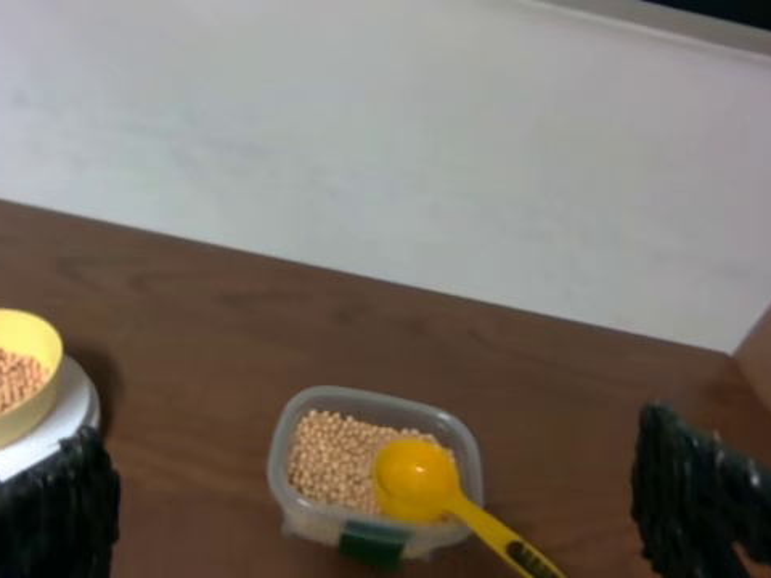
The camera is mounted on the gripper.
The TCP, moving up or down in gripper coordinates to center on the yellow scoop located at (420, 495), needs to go 9 in down.
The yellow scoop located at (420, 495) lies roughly 12 in from the fingertips.
